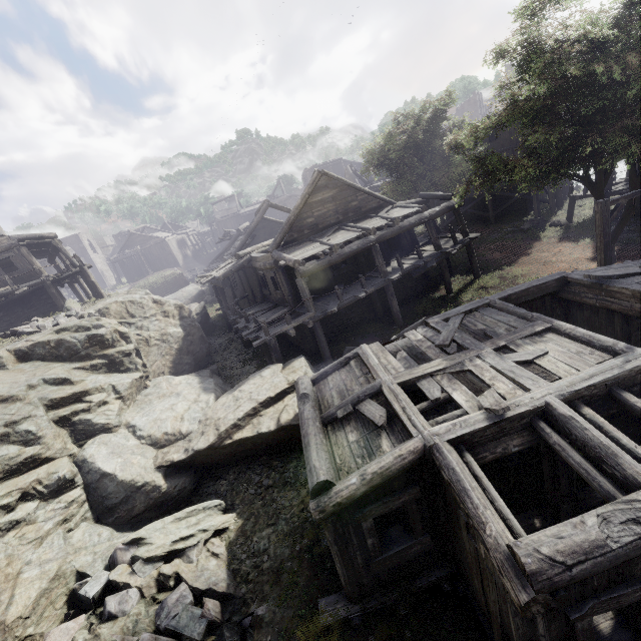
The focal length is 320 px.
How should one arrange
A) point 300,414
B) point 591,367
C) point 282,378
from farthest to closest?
1. point 282,378
2. point 300,414
3. point 591,367

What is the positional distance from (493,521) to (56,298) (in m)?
25.6

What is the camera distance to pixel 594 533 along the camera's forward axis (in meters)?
3.88

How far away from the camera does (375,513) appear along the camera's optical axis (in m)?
6.03

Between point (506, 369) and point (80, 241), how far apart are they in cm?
7822

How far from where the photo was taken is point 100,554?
28.3ft

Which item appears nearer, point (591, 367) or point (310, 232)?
point (591, 367)

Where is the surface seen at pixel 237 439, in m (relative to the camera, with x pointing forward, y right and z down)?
(10.52, -2.71, 3.89)

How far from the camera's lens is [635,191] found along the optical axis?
11.0m

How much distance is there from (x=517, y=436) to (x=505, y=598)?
2487mm

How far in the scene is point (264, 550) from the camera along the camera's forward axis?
8.39m

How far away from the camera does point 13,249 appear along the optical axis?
68.8 feet

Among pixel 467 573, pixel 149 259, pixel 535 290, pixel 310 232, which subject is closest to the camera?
pixel 467 573

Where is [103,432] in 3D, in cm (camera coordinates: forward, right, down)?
(1131, -765, 394)

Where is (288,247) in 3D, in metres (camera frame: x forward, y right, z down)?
(16.72, -1.65, -3.79)

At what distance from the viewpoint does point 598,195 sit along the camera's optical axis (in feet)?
52.5

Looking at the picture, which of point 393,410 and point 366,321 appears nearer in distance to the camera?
point 393,410

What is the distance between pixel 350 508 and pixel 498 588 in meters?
2.47

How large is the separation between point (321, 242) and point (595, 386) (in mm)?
12649

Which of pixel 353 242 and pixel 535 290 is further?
pixel 353 242

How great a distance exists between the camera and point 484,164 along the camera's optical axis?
16.8 metres

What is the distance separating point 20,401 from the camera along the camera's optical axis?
9.94 metres

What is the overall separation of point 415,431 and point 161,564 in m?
7.43
